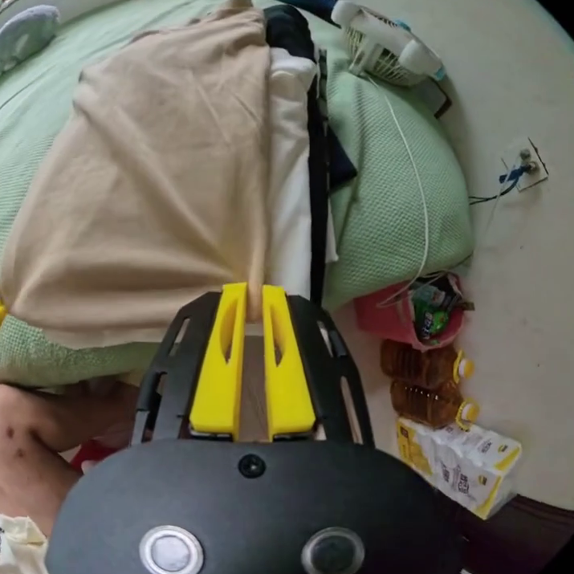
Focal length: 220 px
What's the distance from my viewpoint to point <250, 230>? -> Roughly 6.4 inches
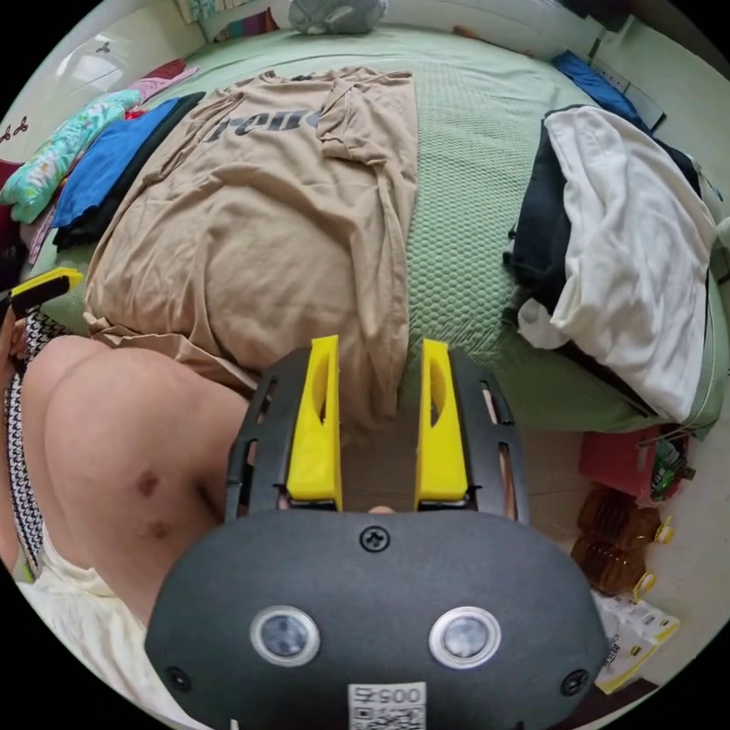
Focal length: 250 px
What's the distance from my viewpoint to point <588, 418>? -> Roughly 7.8 inches
